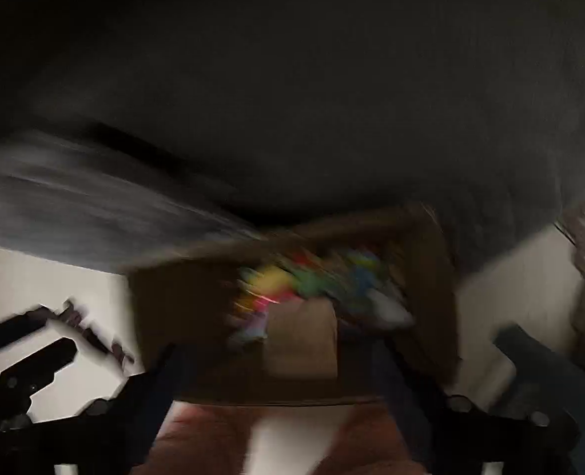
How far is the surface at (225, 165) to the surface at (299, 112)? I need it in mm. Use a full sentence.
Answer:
The surface at (299, 112) lies at a distance from the surface at (225, 165) of about 62 mm.
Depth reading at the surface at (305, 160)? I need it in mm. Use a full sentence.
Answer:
The surface at (305, 160) sits 167 mm from the camera.
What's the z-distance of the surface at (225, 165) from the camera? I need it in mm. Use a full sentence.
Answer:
Seen from the camera, the surface at (225, 165) lies at a depth of 167 mm.
